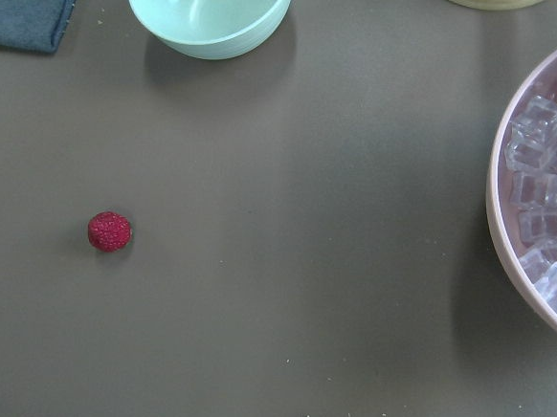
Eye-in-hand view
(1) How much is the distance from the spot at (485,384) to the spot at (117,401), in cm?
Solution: Best guess: 26.1cm.
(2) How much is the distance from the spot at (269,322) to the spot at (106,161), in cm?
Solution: Best guess: 19.6cm.
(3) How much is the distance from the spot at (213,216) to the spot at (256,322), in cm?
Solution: Best guess: 8.9cm.
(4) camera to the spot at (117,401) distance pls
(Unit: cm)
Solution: I'd say 32.8cm.
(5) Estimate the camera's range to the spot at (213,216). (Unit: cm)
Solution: 35.2cm, roughly.
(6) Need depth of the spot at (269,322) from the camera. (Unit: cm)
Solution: That's 32.3cm.
